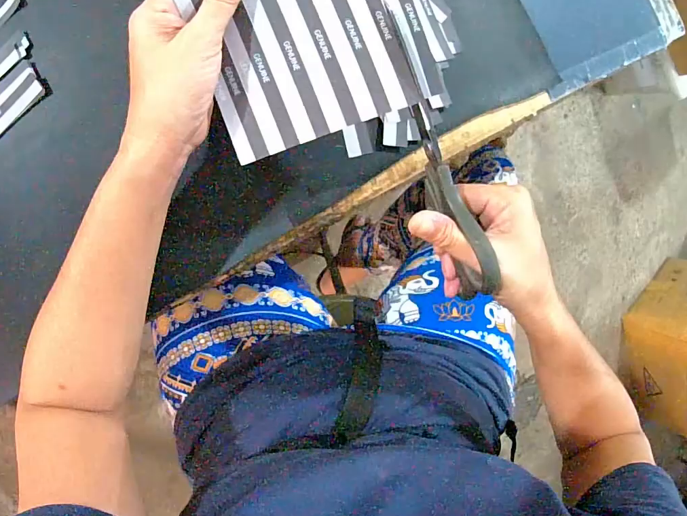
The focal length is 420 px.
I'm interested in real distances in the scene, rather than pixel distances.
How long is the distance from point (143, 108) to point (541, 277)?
10.24 inches

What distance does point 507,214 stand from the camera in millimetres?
253

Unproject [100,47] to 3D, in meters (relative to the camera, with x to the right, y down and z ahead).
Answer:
(-0.176, -0.156, 0.240)

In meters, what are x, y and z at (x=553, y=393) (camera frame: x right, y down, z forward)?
(0.176, 0.111, 0.300)

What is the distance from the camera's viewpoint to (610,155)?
4.356 ft

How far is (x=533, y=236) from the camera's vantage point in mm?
250

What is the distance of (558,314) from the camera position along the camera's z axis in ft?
0.860

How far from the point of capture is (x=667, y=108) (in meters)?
1.364

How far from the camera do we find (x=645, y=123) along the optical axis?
1.364 meters

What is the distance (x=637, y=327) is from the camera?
1.393 m

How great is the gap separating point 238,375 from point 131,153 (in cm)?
23.8

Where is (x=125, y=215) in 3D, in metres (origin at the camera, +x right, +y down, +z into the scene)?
(-0.119, -0.023, 0.206)

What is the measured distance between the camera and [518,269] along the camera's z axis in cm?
24.8

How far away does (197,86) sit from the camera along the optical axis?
0.196 metres
